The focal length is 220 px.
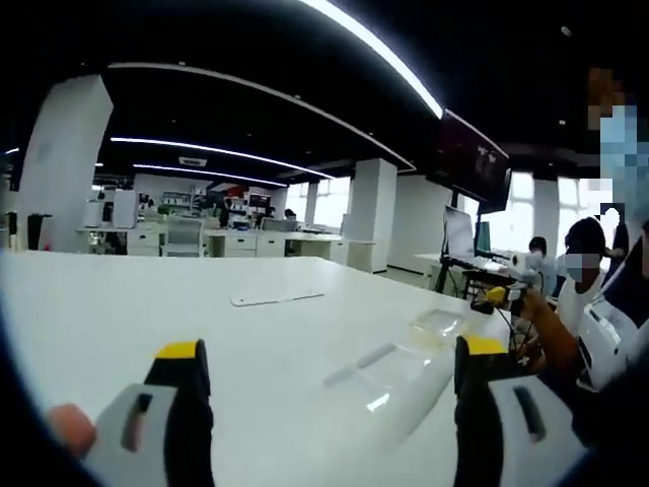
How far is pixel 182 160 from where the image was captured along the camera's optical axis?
485.5cm

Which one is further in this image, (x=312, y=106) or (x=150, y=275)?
(x=312, y=106)

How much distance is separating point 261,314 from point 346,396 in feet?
1.012

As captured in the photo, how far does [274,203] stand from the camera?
614.7 cm

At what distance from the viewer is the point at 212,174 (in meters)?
5.701

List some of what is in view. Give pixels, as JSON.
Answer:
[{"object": "white table", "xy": [122, 304]}]

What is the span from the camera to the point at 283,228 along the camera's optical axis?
427.5cm

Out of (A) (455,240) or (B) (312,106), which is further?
(B) (312,106)

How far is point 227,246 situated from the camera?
88.66 inches

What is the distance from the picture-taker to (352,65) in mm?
1834

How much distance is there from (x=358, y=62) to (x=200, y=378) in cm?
271.3

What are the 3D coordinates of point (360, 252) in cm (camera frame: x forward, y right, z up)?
(466.2, 67.4, -21.0)

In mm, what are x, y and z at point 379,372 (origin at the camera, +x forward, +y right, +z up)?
(303, 84, -218)

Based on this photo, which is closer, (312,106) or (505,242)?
(312,106)

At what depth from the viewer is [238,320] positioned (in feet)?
1.404

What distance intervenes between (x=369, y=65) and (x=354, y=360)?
8.818ft

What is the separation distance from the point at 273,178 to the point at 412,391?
645.8 cm

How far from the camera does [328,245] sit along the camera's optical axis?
10.917ft
